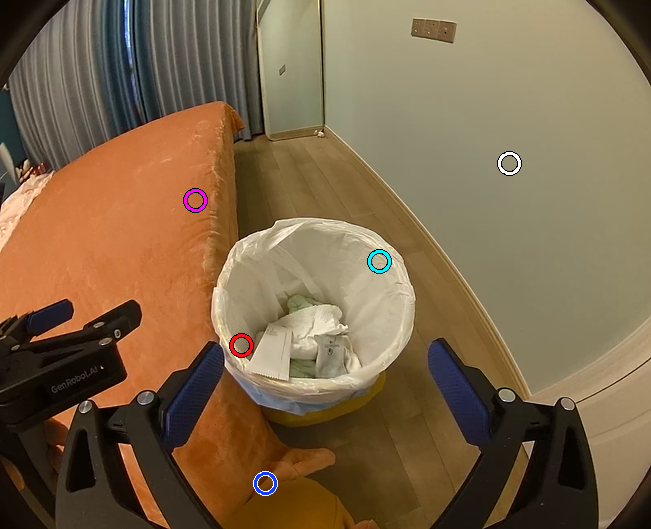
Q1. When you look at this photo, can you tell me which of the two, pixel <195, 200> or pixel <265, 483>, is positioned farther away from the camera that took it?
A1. Pixel <195, 200>.

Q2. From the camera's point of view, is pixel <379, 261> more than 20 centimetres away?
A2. Yes.

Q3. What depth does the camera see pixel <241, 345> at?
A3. 31.6 centimetres.

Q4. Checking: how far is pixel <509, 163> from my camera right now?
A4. 55.0 centimetres.

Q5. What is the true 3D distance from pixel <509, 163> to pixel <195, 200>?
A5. 84.3 centimetres.

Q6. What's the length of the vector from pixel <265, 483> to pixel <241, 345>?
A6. 19.1 centimetres.

